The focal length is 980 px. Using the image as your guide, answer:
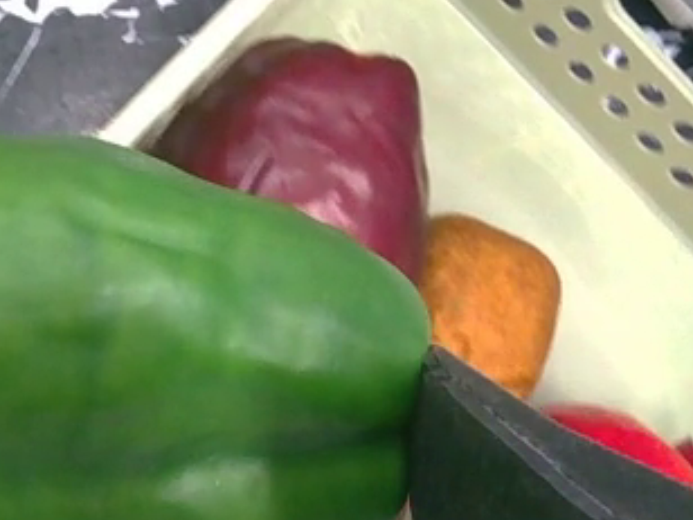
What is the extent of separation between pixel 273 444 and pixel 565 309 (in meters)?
0.206

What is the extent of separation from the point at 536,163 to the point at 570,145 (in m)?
0.013

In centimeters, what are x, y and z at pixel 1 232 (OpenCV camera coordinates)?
(-4.1, -0.3, 11.1)

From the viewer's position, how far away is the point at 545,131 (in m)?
0.319

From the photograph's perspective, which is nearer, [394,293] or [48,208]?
[48,208]

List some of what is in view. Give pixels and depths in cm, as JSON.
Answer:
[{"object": "glossy green plastic toy pepper", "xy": [115, 374], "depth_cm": 11.5}, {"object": "dark red round toy fruit", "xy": [316, 129], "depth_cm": 22.0}]

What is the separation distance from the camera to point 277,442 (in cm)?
12.8

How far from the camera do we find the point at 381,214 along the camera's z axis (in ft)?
0.738

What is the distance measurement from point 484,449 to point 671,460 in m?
0.163

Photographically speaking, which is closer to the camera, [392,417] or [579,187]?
[392,417]

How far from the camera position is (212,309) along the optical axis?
0.120 m

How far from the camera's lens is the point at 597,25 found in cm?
28.0

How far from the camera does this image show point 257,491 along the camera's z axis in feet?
0.420

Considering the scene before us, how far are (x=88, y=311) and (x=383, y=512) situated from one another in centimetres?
5.3

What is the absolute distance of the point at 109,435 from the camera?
11.7 cm

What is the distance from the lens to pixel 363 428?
0.442 ft

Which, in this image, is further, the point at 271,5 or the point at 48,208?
the point at 271,5

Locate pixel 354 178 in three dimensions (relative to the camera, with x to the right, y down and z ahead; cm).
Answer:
(0.1, -1.8, 22.2)
